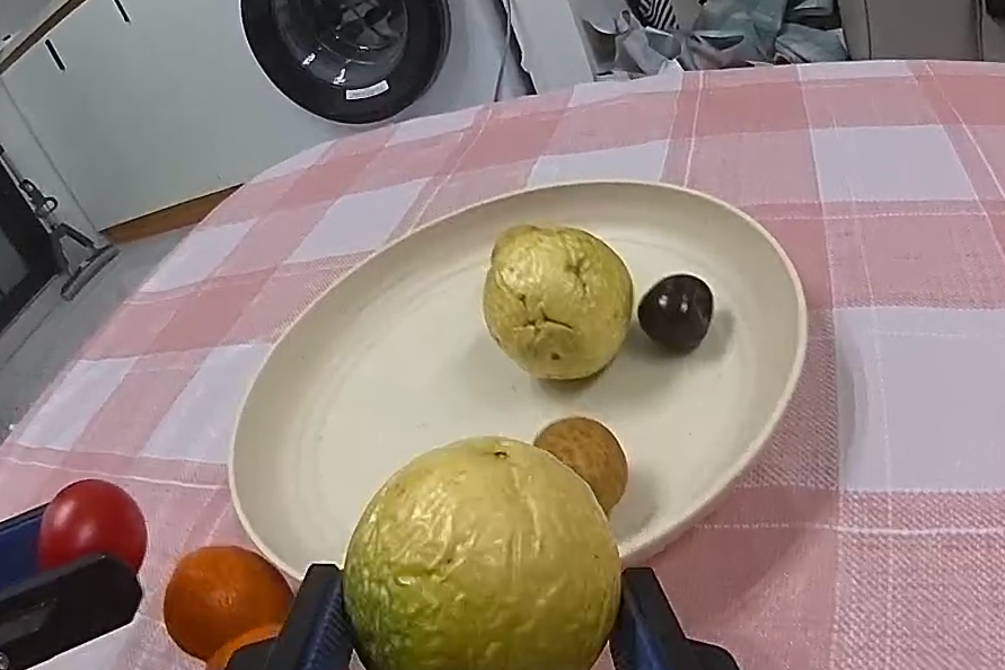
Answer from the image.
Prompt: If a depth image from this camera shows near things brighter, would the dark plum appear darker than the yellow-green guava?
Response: yes

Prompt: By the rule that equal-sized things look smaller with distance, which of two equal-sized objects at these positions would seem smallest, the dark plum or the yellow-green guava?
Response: the dark plum

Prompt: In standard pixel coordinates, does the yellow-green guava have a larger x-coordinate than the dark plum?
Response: no

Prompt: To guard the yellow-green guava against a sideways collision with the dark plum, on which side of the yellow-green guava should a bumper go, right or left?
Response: right

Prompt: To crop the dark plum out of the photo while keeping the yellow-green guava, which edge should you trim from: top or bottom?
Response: top

